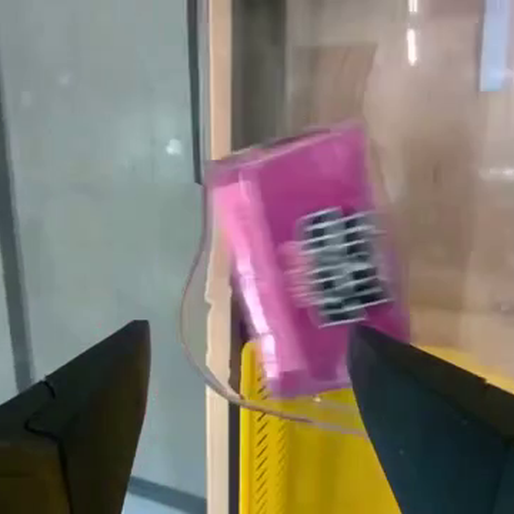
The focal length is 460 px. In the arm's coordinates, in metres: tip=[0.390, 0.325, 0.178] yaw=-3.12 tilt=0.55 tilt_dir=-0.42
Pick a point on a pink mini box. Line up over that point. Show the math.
Pink mini box: at (311, 279)
Spot straight below the gripper: (284, 321)
Error right in the picture ≈ 0.007 m
Error up in the picture ≈ 0.013 m
Picture right, in the arm's axes = (cos(yaw), sin(yaw)) = (cos(-3.12), sin(-3.12)) = (-1.000, -0.022)
Picture up, in the arm's axes = (-sin(yaw), cos(yaw)) = (0.022, -1.000)
Move = error right × picture right + error up × picture up = 0.007 × (-1.000, -0.022) + 0.013 × (0.022, -1.000) = (-0.007, -0.013) m
Goal = tip + move = (0.390, 0.325) + (-0.007, -0.013) = (0.383, 0.312) m
Distance to move = √((-0.007)² + (-0.013)²) = 0.015 m
Lined up already (within 0.02 m)? 0.015 < 0.02, so yes
